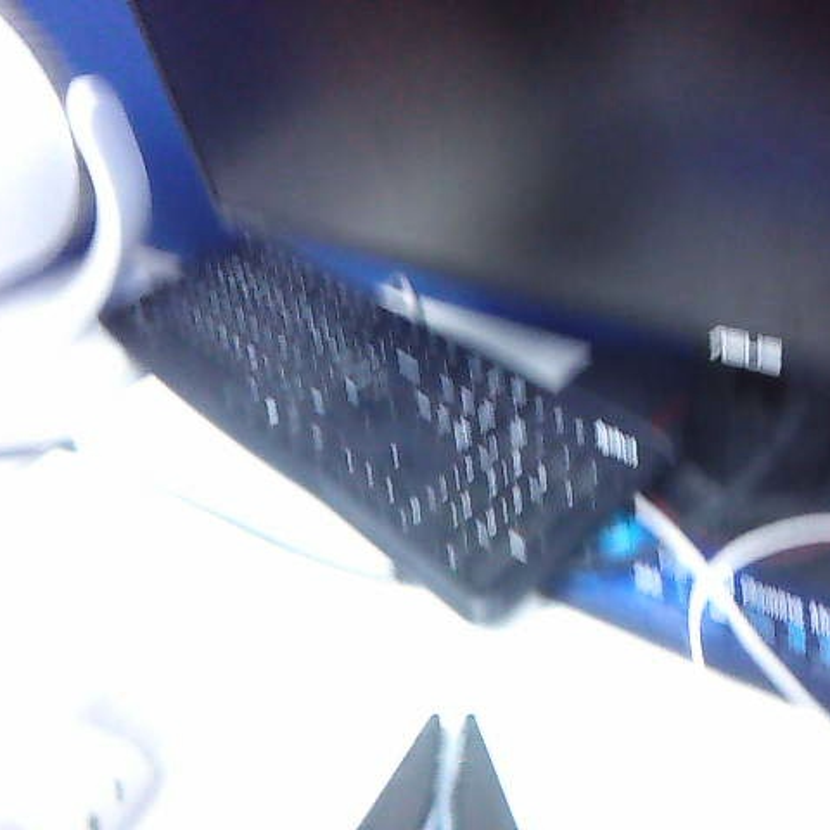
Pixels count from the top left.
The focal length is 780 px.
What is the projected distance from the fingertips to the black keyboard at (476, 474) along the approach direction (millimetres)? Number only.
287
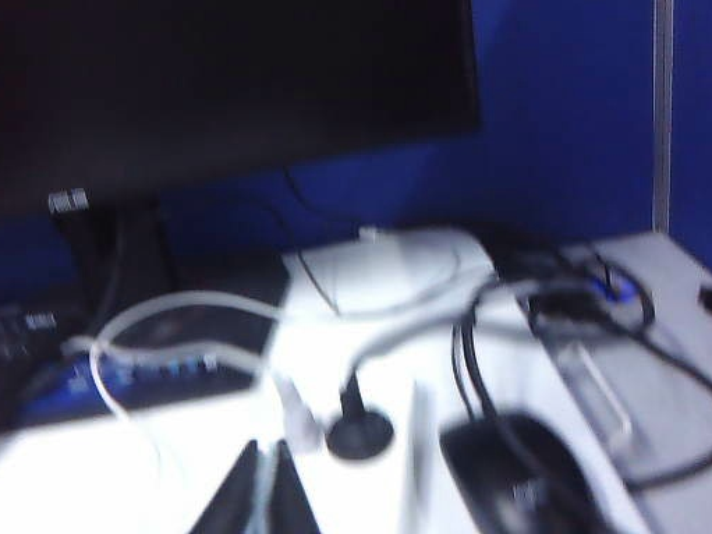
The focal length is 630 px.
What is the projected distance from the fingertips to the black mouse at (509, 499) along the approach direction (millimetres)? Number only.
125
